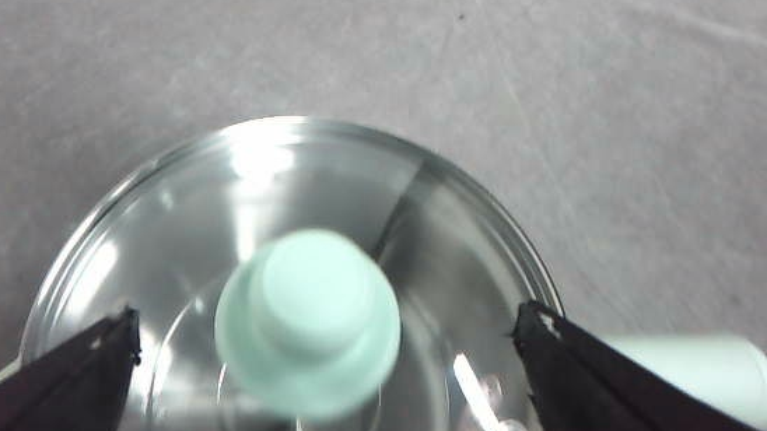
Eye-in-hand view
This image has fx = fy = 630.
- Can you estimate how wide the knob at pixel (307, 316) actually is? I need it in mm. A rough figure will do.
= 48
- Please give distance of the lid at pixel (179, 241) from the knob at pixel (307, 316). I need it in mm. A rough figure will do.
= 81
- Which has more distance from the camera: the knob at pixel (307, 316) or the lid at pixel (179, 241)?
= lid
